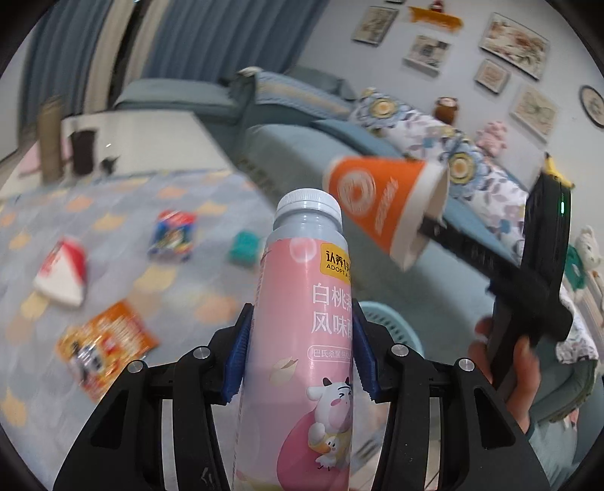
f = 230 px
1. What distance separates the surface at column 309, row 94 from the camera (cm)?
109.8 centimeters
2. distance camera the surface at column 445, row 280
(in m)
0.538 meters
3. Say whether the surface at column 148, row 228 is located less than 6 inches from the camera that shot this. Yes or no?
No
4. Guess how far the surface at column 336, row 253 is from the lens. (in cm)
10.6 centimeters
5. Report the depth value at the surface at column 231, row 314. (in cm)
27.5 centimeters
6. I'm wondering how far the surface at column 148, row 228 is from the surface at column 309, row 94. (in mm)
1184 millimeters
